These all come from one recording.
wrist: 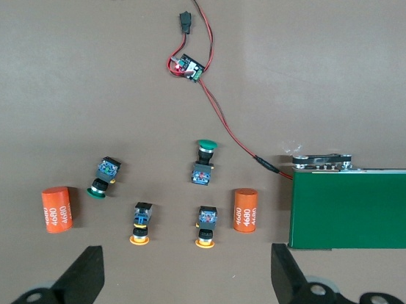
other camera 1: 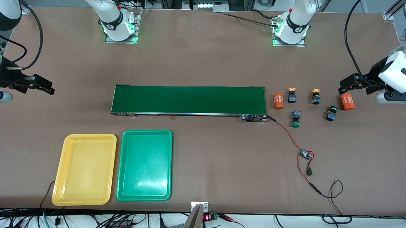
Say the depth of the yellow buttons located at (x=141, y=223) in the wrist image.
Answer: 55.9 cm
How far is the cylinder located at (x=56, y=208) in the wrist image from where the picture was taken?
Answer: 54.7 cm
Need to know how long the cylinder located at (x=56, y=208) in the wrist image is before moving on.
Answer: 8.9 cm
